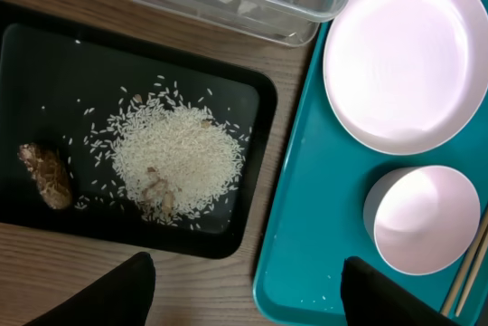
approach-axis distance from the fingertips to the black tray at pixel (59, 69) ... 22 centimetres.
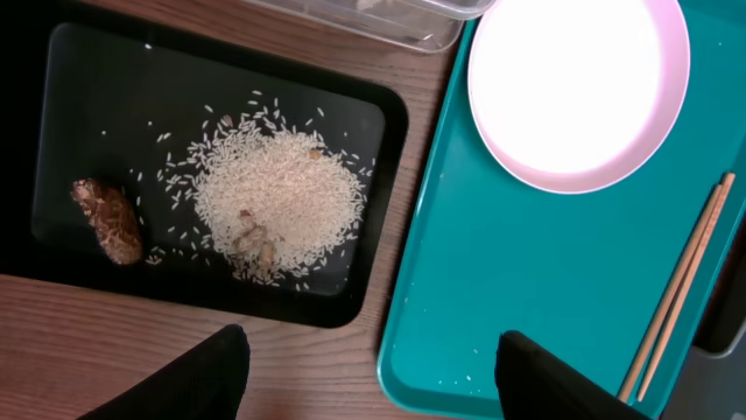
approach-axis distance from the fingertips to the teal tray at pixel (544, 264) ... 22 centimetres.
